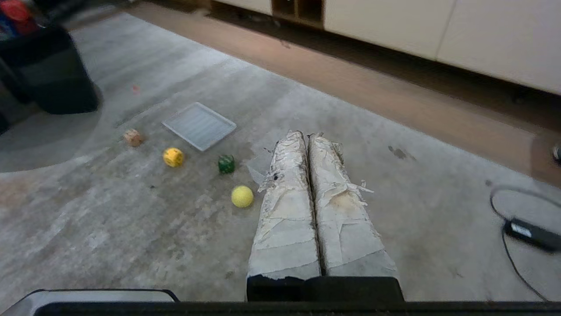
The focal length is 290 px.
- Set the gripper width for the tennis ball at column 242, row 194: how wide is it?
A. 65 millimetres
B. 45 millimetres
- A
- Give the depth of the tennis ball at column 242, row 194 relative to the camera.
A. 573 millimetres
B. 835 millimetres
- B
